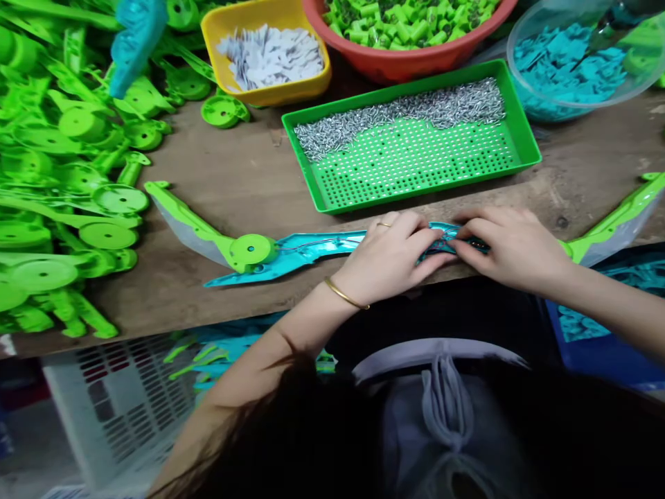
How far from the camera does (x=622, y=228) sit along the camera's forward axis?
16.7 cm

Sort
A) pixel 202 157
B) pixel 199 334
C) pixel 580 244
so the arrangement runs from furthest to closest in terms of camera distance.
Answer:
pixel 199 334 → pixel 202 157 → pixel 580 244

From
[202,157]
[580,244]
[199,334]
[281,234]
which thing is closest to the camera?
[580,244]

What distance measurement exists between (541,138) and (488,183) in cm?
8.4

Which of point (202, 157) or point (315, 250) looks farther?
point (202, 157)

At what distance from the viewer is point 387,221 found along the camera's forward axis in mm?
208

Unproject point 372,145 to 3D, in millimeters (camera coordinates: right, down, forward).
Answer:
(47, -160, 258)

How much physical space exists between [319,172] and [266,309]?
0.236 m

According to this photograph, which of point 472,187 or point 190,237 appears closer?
point 472,187

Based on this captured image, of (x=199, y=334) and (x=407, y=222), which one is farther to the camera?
(x=199, y=334)

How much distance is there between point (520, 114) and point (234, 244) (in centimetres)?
35.8

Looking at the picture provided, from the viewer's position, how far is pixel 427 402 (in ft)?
0.584

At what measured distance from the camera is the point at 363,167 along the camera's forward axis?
0.855 ft

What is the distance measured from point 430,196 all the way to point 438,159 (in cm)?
5.6

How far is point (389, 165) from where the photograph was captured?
252mm

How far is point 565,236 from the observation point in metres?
0.201

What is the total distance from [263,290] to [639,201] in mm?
458

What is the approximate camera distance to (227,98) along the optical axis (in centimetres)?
31.2

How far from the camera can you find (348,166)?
0.267m

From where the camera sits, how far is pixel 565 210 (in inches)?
7.91

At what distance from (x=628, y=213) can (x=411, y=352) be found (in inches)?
13.43

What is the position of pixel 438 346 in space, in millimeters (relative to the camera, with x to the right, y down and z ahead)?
(144, 177, 281)

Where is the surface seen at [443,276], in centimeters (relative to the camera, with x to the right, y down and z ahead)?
(13.2, 4.3, 24.5)
